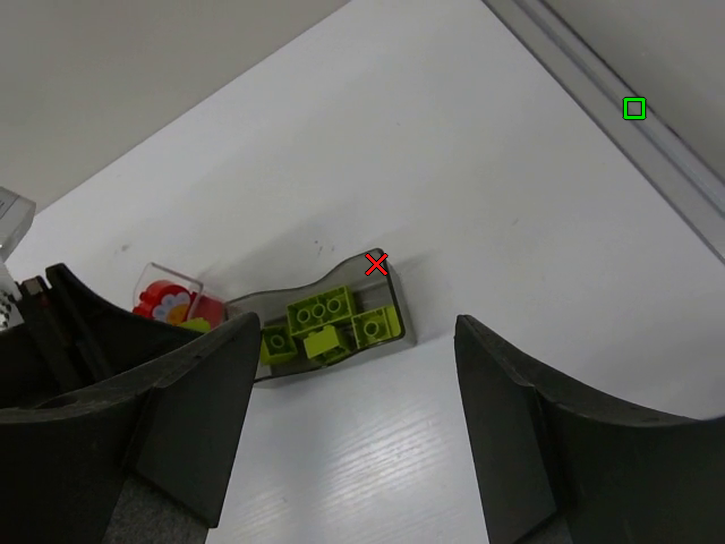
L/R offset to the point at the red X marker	right by 0.8 centimetres
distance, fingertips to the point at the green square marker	40.9 centimetres
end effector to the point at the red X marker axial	18.1 centimetres
